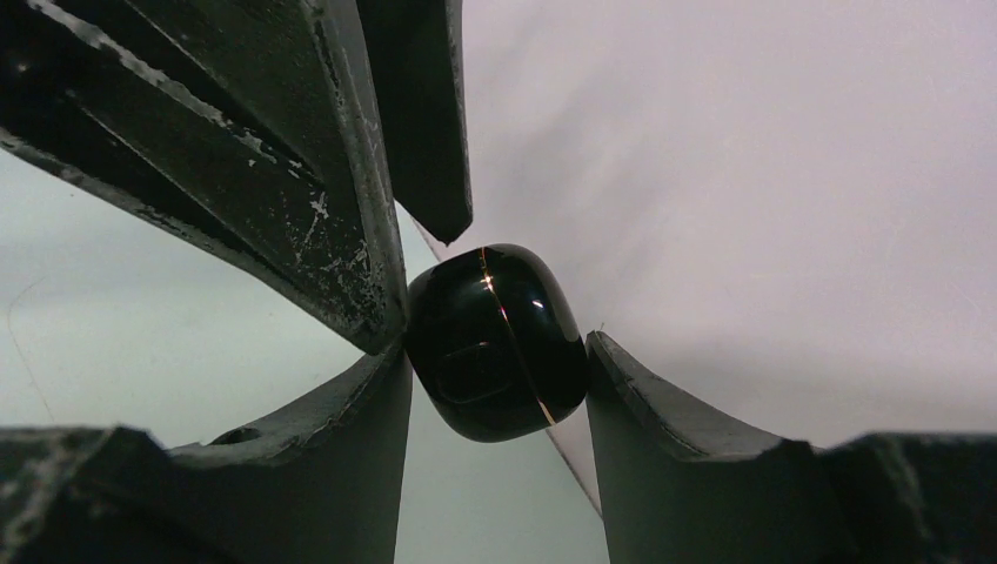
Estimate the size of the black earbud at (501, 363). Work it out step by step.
Real size ≈ 5.1 cm
Endpoints: (457, 256), (530, 432)
Size in pixels = √((530 − 457)² + (432 − 256)²) = 191 px
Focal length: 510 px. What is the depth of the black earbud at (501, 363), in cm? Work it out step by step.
Distance = focal length × real size / size in pixels = 510 × 5.1 / 191 = 13.6 cm
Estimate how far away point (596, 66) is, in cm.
46.2
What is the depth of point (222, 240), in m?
0.097
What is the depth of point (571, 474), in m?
0.558
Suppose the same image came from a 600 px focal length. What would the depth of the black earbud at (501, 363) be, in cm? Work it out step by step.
Distance = focal length × real size / size in pixels = 600 × 5.1 / 191 = 16.0 cm
